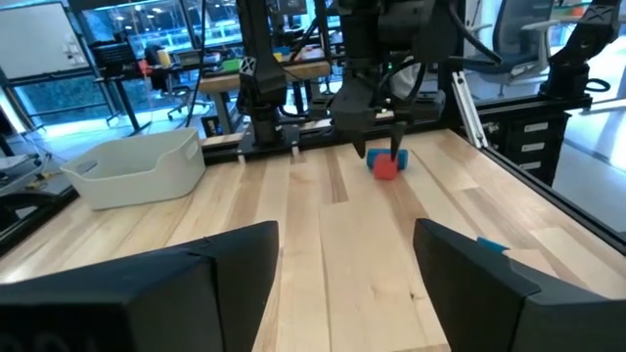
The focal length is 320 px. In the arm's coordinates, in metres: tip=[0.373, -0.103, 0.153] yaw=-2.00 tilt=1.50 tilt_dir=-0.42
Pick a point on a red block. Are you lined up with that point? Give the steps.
Red block: at (385, 166)
Where the gripper would land if lowered vertically: below the picture
Offset right in the picture: about 0.077 m
Offset up in the picture: about 0.352 m
Picture right, in the arm's axes = (cos(yaw), sin(yaw)) = (cos(-2.00), sin(-2.00)) = (-0.416, -0.909)
Picture up, in the arm's axes = (-sin(yaw), cos(yaw)) = (0.909, -0.416)
Move = offset right * picture right + offset up * picture up = 0.077 * (-0.416, -0.909) + 0.352 * (0.909, -0.416) = (0.288, -0.216) m
New position = tip + move = (0.373, -0.103) + (0.288, -0.216) = (0.661, -0.319) m
Length of the move = sqrt(0.288^2 + (-0.216)^2) = 0.360 m
Lined up (within 0.02 m)? 0.360 >= 0.02, so no
